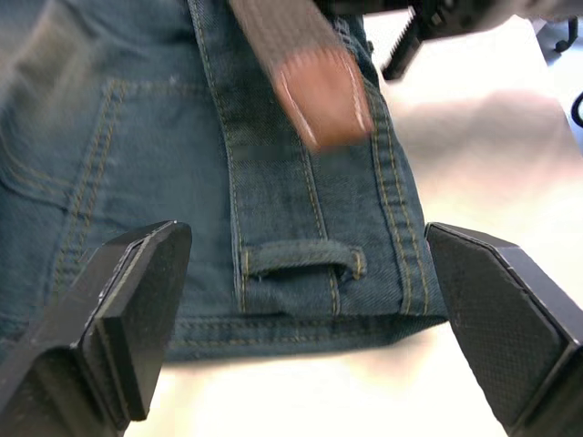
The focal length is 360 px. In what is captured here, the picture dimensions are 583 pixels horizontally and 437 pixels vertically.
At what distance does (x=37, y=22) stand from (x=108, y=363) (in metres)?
0.272

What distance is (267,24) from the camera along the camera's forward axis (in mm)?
135

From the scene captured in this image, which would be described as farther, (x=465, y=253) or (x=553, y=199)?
(x=553, y=199)

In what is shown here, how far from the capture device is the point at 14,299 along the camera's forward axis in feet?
0.485

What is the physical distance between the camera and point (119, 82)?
21.4 cm

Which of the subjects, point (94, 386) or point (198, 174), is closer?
point (94, 386)

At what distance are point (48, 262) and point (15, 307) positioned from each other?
2.1 cm

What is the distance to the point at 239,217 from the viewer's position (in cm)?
16.7

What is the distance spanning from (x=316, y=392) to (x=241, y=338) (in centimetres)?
3.9

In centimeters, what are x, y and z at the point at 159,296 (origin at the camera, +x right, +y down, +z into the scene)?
(-2.8, 1.7, 7.6)

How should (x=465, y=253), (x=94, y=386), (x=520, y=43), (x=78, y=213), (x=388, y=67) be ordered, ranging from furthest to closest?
(x=520, y=43)
(x=388, y=67)
(x=78, y=213)
(x=465, y=253)
(x=94, y=386)

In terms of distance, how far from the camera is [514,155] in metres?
0.244

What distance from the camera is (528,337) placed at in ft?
0.205

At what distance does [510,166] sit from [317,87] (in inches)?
7.17

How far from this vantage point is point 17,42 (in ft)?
0.736

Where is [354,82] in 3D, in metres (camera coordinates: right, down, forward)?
(0.021, -0.045, 0.119)

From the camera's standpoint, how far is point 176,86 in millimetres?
215

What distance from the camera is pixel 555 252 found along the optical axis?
0.204 m

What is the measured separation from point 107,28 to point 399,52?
0.191 m

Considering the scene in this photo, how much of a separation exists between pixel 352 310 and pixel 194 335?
0.064 metres

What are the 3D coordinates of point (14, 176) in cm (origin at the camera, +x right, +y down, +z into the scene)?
(-13.8, -2.0, 17.7)

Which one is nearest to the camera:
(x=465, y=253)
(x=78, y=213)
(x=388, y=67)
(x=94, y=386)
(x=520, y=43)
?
(x=94, y=386)

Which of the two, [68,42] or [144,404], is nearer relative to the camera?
[144,404]
